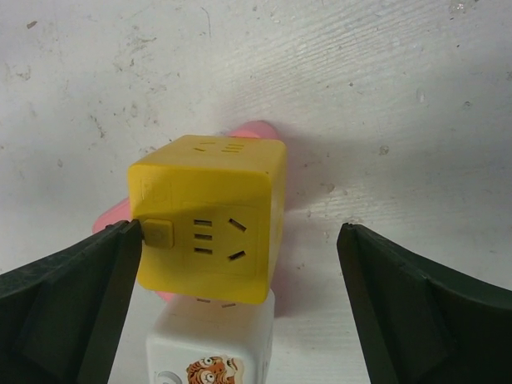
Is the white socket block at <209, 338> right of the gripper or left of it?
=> left
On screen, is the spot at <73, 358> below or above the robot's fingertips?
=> below
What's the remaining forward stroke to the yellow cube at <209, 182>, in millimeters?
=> 7mm
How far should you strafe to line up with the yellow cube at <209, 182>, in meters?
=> left 0.011m
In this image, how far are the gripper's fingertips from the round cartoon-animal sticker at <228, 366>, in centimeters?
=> 6.9cm
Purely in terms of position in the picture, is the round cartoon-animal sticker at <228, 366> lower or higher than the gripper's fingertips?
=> lower
